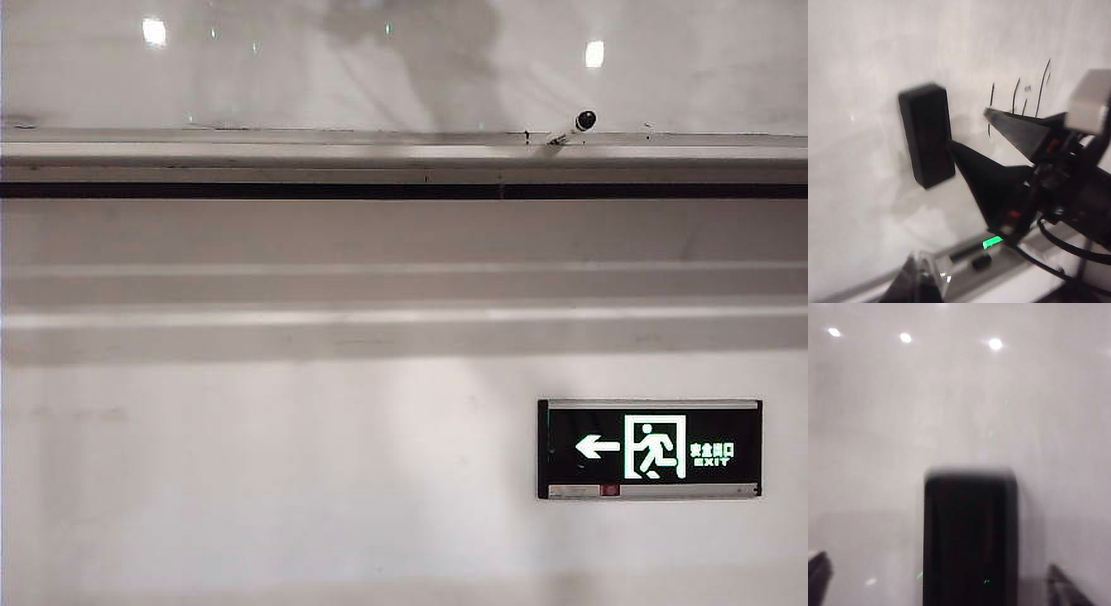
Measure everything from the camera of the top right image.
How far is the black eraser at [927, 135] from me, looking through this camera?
It's about 13.5 inches away.
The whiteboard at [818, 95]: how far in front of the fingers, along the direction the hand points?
Looks like 8.1 inches.
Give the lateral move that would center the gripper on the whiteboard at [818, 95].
Approximately 4.5 inches left.
